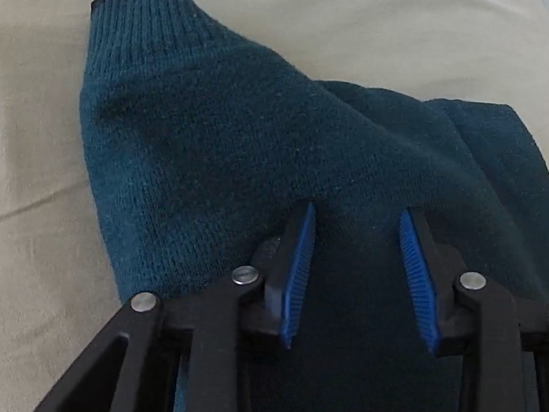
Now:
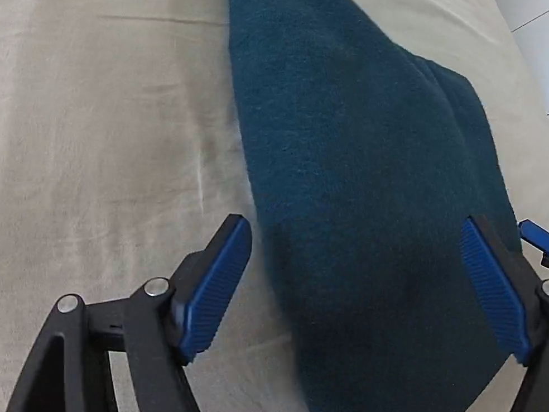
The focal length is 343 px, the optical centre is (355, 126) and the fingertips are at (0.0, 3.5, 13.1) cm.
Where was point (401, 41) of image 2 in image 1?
[408, 73]
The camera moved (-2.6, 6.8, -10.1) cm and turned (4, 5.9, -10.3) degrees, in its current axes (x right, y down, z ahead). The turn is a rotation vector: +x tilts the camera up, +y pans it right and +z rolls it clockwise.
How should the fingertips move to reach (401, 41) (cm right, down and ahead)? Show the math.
Match in image 1: (408, 73)
Lens distortion: small
Corrected for the turn = (408, 73) rotated by (-4, -5.9, 10.3) degrees = (378, 105)
Disparity in y = 105 - 41 = 64 px
Pixels from centre = 105 - 126 = -21 px
Depth = (focal length * move down - pixels from centre * move ahead) / disparity = (343 * 6.8 - (-21) * (-10.1)) / 64 = (2332.4 - 212.1) / 64 = 2120.3 / 64 = 33.1 cm
Right of the camera ≈ 4.6 cm
Down from the camera ≈ -8.5 cm
From the fingertips = (right, down, depth) - fingertips = (4.6, -8.5, 33.1) - (0.0, 3.5, 13.1) = (4.6, -12.0, 20.0) cm
Between the fingers? no
